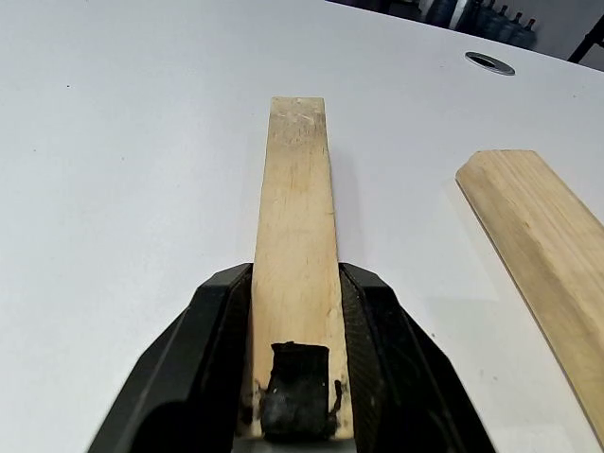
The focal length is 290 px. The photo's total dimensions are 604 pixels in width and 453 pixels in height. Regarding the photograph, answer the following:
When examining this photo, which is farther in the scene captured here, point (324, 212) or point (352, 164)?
point (352, 164)

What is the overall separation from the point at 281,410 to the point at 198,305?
0.107ft

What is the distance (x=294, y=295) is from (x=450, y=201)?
0.330 ft

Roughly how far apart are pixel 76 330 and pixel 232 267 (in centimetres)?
4.6

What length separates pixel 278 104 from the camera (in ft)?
0.47

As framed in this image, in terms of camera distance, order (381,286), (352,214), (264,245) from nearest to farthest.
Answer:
(381,286) → (264,245) → (352,214)

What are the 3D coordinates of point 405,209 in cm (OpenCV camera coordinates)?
(4.9, -0.8, 13.5)

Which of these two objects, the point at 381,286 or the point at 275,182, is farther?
the point at 275,182

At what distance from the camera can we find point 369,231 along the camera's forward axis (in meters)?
0.12

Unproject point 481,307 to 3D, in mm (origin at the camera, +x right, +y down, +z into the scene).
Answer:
(66, 30, 104)

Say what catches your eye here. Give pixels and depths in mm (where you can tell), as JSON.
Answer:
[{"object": "thin bar", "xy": [294, 189], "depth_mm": 113}, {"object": "black cap", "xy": [518, 16]}]

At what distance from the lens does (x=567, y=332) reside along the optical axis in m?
0.09

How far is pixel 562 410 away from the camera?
0.08m

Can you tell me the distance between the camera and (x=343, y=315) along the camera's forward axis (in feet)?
0.28

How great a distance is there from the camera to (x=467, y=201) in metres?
0.15

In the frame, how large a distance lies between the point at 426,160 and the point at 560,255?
84 mm

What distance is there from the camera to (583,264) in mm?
96

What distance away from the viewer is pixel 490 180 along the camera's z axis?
0.13 metres
